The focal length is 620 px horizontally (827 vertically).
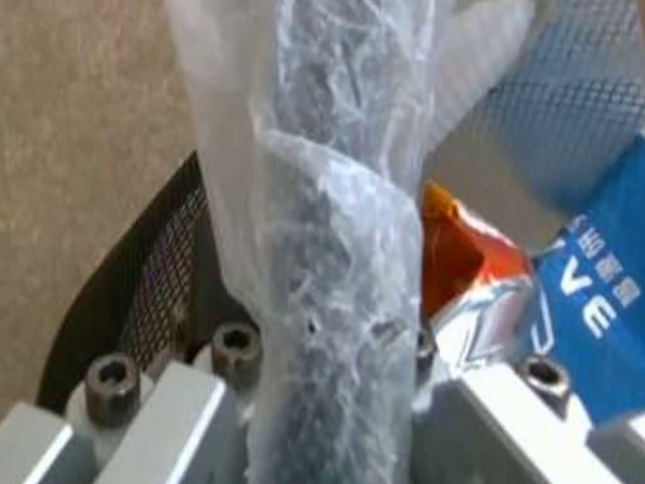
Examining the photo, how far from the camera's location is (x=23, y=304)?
1.396 feet

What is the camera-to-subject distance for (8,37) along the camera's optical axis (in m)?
0.501

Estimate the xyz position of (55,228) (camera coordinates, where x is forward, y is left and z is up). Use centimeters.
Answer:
(45.7, 20.9, 0.7)

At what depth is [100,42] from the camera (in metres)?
0.541

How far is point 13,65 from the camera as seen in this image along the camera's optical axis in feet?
1.617

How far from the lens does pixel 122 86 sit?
53.3 cm

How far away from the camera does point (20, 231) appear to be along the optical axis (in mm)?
444

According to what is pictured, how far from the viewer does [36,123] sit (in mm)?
482

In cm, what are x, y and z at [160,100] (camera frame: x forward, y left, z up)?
(54.3, 14.8, 9.7)

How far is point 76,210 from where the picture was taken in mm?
470

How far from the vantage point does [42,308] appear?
0.430m
